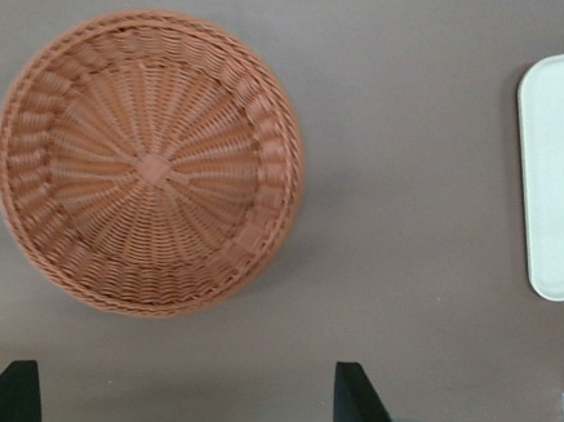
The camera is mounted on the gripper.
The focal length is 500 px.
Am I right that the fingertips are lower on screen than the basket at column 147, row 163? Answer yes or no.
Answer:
Yes.
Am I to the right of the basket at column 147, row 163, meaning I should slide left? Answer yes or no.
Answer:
Yes.
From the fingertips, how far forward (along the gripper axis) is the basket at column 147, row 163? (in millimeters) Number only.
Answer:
364
